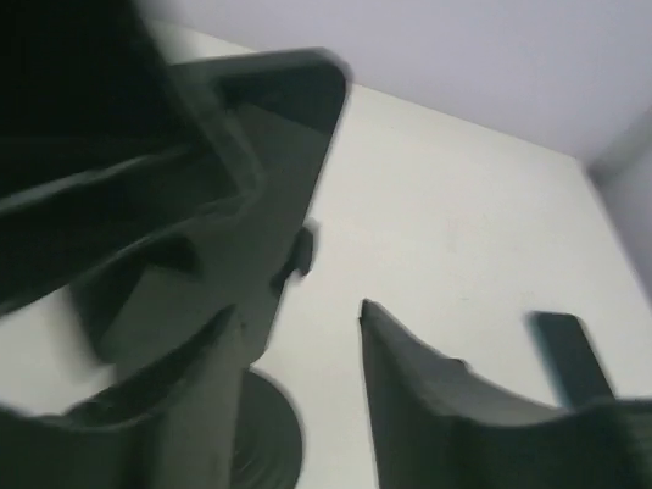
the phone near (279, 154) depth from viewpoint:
14.1 centimetres
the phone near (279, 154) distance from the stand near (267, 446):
26.1 centimetres
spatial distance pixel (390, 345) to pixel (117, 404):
5.8 centimetres
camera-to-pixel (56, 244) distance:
8.6 centimetres
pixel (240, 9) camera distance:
62.5 centimetres
